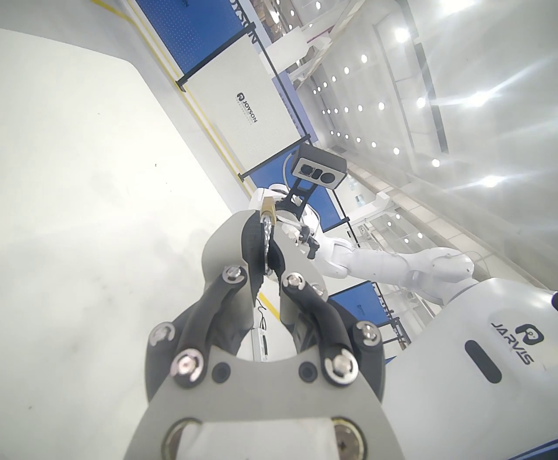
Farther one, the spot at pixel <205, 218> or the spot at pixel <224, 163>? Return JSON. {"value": "spot at pixel <224, 163>"}
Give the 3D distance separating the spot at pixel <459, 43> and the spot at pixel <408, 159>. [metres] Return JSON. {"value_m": 3.05}
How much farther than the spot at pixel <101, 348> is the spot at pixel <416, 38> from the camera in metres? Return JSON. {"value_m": 3.82}
